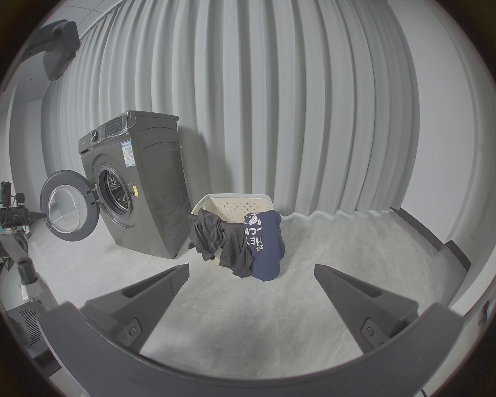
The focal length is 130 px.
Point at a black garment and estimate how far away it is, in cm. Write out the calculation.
Pixel: (236, 257)
Edges: (222, 249), (249, 251)
Span in the image = sqrt((249 - 222)^2 + (251 - 249)^2) = 27 px
Physical span ≈ 11.8 cm
Distance from the camera = focal length * physical span / span in the image = 130 * 11.8 / 27 = 56.8 cm
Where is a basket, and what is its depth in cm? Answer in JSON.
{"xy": [231, 207], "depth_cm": 80.9}
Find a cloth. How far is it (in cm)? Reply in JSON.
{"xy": [262, 230], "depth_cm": 52.8}
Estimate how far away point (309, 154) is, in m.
0.951
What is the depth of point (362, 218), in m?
1.070
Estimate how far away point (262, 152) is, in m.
0.932
